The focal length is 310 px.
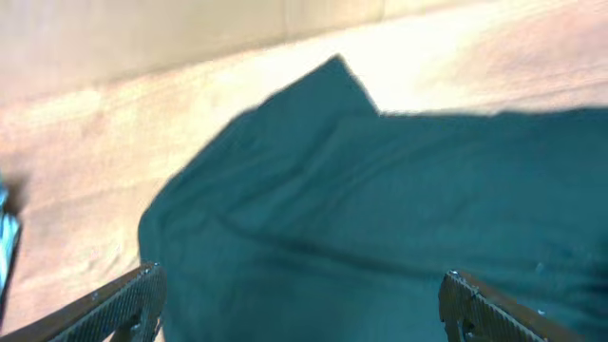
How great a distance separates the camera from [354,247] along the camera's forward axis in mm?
388

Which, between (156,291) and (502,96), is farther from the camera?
(502,96)

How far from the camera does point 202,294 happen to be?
1.244ft

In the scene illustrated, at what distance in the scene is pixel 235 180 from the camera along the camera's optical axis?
0.412 meters

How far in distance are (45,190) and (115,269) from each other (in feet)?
0.505

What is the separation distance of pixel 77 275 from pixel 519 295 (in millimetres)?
550

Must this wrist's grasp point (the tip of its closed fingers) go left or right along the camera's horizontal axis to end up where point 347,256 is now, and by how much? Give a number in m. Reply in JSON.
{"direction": "right", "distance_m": 0.053}

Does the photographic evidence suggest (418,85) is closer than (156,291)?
No

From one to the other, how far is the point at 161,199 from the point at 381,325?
321mm

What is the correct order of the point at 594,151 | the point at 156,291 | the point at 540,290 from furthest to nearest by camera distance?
the point at 594,151, the point at 540,290, the point at 156,291

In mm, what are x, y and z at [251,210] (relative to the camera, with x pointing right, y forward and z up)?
(-71, 403, -50)

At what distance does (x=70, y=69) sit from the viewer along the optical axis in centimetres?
41.8

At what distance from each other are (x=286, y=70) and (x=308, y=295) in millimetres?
310

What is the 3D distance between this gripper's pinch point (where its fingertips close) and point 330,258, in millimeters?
300

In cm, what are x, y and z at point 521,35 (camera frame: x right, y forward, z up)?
(32.0, 45.3, 20.3)

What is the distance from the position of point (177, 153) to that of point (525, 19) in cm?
55.0

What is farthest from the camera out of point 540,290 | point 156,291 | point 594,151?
point 594,151

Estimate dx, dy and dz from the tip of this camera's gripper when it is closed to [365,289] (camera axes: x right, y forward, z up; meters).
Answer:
(0.074, 0.280, -0.109)

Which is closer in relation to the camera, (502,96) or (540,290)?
(540,290)

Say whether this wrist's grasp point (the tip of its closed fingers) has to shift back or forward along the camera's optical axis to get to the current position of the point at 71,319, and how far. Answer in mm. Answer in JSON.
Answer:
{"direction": "back", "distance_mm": 35}

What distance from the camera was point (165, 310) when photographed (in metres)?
0.376

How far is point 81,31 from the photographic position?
1.194ft

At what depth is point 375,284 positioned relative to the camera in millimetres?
376

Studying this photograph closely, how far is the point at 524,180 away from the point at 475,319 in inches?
16.01

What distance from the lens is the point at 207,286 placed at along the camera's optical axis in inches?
15.02

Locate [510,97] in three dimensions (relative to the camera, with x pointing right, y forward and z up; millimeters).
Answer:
(289, 430, 105)

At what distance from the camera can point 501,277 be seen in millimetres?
374
